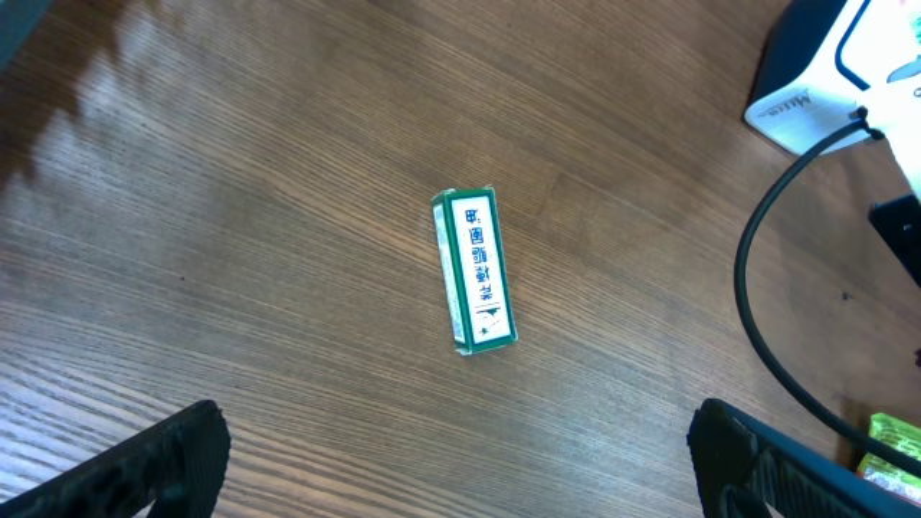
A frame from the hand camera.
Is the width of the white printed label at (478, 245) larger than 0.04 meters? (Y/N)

N.

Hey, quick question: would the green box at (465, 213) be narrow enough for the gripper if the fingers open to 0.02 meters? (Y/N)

N.

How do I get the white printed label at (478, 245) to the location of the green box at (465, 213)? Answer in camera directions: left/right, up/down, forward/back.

0.008 meters left, then 0.018 meters up, then 0.002 meters back.

